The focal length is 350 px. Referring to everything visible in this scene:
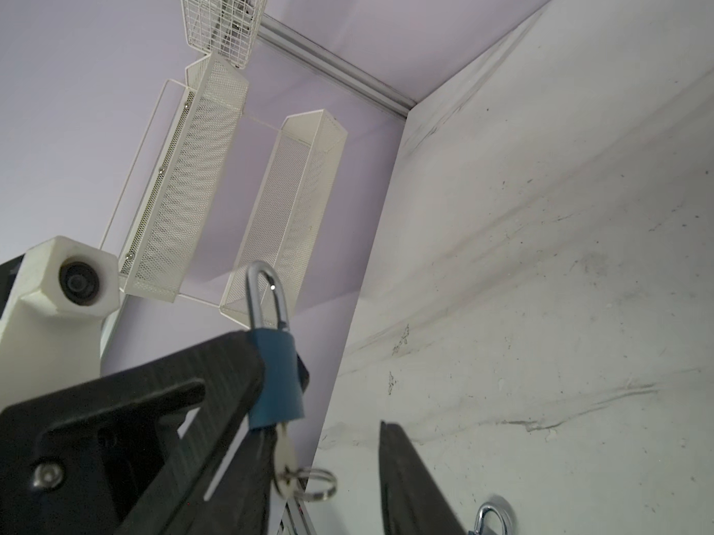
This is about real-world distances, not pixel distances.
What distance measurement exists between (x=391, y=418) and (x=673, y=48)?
427mm

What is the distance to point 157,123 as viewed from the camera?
533mm

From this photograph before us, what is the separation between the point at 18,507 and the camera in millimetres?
84

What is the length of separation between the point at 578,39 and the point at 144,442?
47.5cm

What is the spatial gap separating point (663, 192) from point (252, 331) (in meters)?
0.297

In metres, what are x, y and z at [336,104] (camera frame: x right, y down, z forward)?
(-0.045, -0.313, 0.686)

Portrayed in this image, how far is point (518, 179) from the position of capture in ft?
1.261

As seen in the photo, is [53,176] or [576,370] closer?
[576,370]

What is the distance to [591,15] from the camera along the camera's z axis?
1.180 ft

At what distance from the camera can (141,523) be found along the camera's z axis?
0.082 m

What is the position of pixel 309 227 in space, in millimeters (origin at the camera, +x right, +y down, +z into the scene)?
(-75, -58, 517)

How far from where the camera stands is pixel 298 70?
654 mm

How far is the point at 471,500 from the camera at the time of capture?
1.063 feet

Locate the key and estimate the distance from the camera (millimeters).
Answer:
(286, 454), 98 millimeters

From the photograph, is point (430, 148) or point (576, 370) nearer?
point (576, 370)

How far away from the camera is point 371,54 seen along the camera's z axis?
2.075 feet

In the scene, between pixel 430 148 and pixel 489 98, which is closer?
pixel 489 98

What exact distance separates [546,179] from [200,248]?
1.664ft
